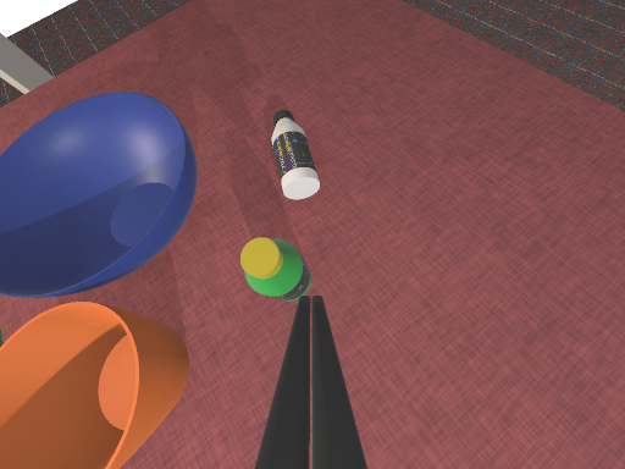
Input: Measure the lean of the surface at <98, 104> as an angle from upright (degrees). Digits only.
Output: 7
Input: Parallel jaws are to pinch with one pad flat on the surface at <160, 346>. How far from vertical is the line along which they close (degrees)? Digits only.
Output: 78
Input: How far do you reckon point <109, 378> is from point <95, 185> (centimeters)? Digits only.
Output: 26.2
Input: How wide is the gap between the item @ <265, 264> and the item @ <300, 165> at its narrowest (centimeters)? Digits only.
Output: 7.7
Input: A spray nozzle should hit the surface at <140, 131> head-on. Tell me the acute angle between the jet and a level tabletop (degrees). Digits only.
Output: 38
